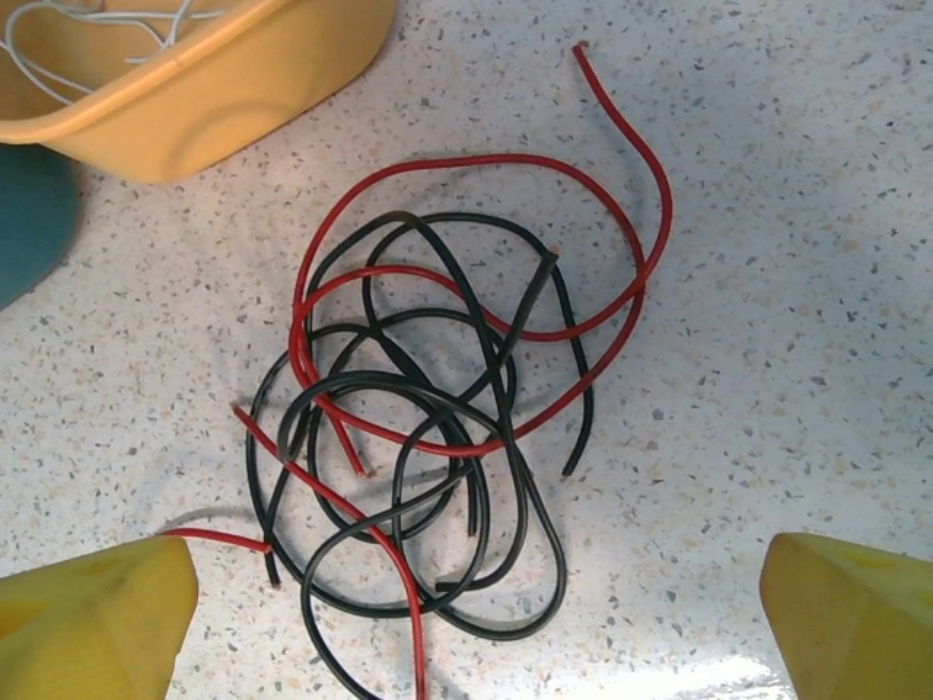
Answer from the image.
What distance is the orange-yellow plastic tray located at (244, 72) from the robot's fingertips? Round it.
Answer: 0.17 meters
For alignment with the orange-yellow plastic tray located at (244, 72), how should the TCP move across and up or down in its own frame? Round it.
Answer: 0.07 meters left and 0.07 meters up
